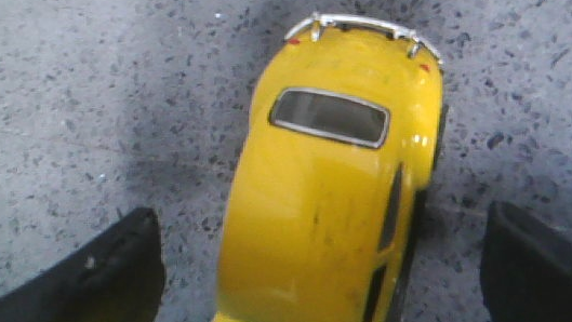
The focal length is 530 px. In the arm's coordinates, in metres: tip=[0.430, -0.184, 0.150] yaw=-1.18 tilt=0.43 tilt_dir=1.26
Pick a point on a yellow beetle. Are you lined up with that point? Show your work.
Yellow beetle: at (334, 166)
Going straight down, the gripper lands at: (315, 269)
Error right in the picture ≈ 0.005 m
Error up in the picture ≈ 0.024 m
Picture right, in the arm's axes = (cos(yaw), sin(yaw)) = (cos(-1.18), sin(-1.18)) = (0.381, -0.925)
Picture up, in the arm's axes = (-sin(yaw), cos(yaw)) = (0.925, 0.381)
Move = error right × picture right + error up × picture up = 0.005 × (0.381, -0.925) + 0.024 × (0.925, 0.381) = (0.024, 0.005) m
Target = tip + move = (0.430, -0.184) + (0.024, 0.005) = (0.454, -0.179) m
Distance to move = √(0.024² + 0.005²) = 0.025 m
Lined up (within 0.02 m)? 0.025 ≥ 0.02, so no
